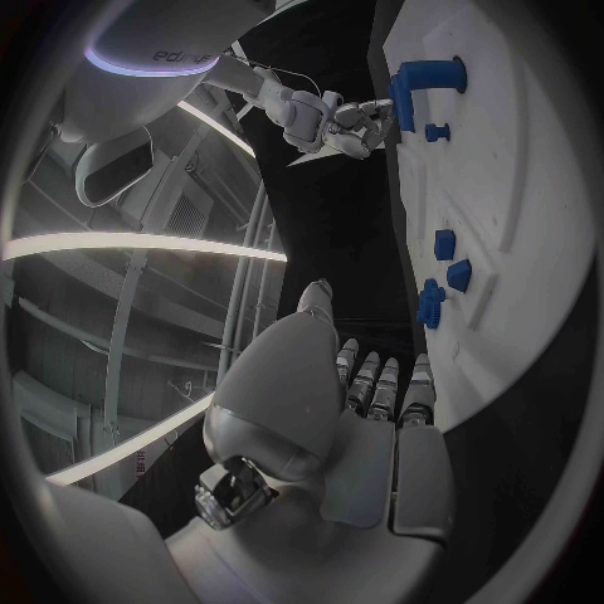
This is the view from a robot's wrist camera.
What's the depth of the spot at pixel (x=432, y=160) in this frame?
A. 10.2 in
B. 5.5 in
B
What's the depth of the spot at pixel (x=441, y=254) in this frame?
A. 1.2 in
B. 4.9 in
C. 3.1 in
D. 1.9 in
B
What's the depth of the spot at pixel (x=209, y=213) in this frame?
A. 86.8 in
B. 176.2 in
A
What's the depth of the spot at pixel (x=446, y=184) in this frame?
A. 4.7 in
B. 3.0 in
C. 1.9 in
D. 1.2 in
A
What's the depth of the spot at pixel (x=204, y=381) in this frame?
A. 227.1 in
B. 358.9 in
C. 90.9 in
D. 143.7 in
C
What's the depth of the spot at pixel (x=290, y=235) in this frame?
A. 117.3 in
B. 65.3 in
B
